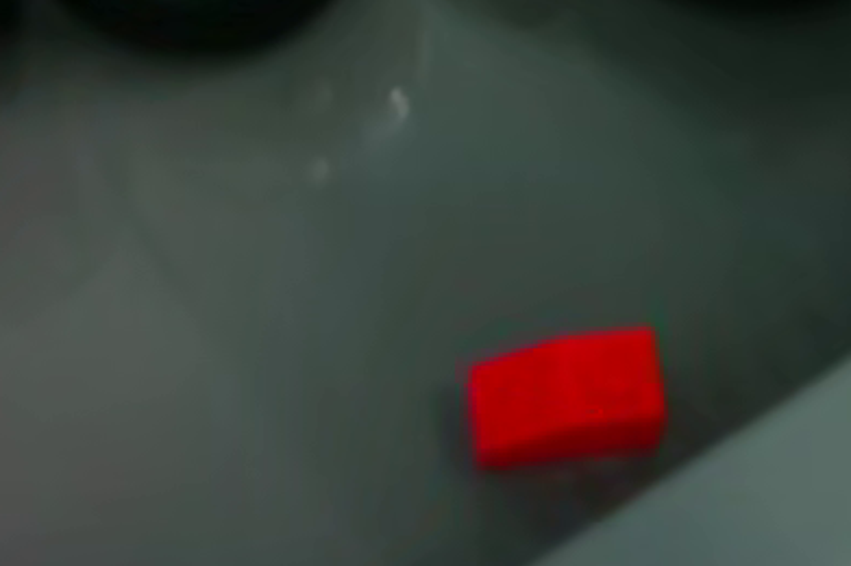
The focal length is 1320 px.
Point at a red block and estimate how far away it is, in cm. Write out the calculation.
Position in the image: (566, 397)
Endpoints: (471, 408), (662, 387)
Size in the image = √((662 − 471)² + (408 − 387)²) = 192 px
True size ≈ 3.3 cm
Distance from the camera = focal length × true size ÷ size in the image = 1320 × 3.3 ÷ 192 = 22.7 cm
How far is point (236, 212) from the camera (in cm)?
24.6
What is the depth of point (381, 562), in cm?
22.5
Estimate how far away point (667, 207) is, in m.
0.25
